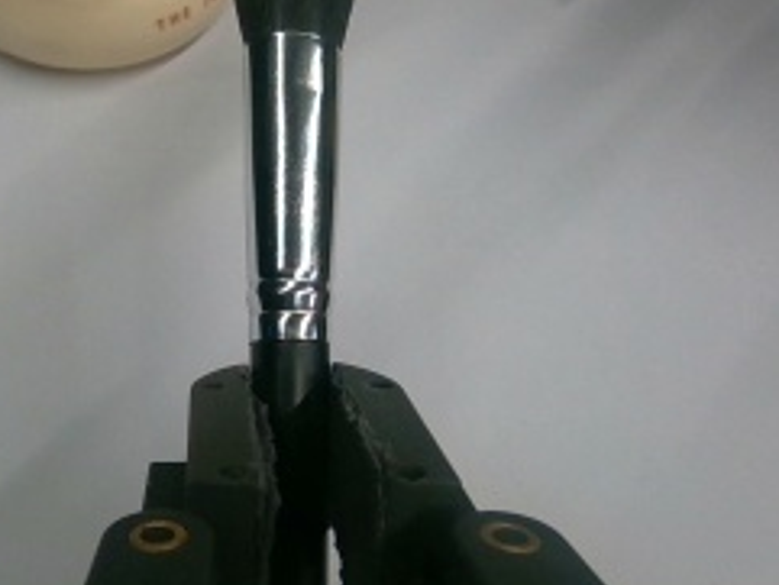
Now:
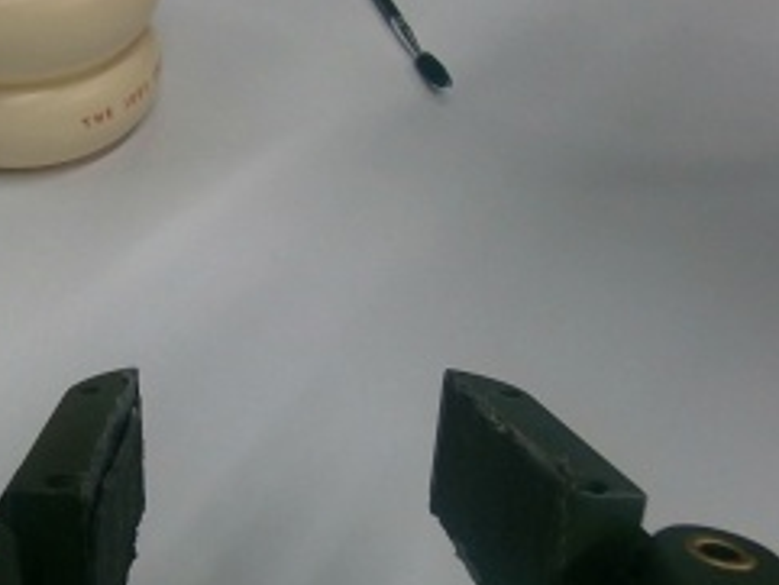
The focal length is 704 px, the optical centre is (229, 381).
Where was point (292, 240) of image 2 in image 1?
[373, 173]
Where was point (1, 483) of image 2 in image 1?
[65, 430]
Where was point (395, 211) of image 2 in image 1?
[489, 142]
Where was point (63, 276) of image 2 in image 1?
[128, 203]
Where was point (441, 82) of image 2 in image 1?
out of view
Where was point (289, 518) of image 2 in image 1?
hidden
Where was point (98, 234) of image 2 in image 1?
[166, 154]
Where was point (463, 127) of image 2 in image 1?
[577, 38]
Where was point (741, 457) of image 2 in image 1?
out of view
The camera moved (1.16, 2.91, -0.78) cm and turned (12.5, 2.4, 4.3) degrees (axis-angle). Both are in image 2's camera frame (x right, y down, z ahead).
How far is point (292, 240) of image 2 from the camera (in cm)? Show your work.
Same point in image 1: (373, 173)
Lens distortion: small
Corrected for the turn = (373, 173) rotated by (-12.5, -2.4, -4.3) degrees = (328, 325)
Shift in y = 325 - 240 = 85 px
Pixels from centre = 325 - 381 = -56 px
Depth = (focal length * move down - pixels from centre * move ahead) / shift = (704 * 2.91 - (-56) * (-0.78)) / 85 = (2048.64 - 43.68) / 85 = 2004.96 / 85 = 23.6 cm
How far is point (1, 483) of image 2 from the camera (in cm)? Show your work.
Same point in image 1: (65, 430)
Lens distortion: small
Corrected for the turn = (65, 430) rotated by (-12.5, -2.4, -4.3) degrees = (36, 605)
Shift in y = 605 - 483 = 122 px
Pixels from centre = 605 - 381 = 224 px
Depth = (focal length * move down - pixels from centre * move ahead) / shift = (704 * 2.91 - 224 * (-0.78)) / 122 = (2048.64 - (-174.72)) / 122 = 2223.36 / 122 = 18.2 cm
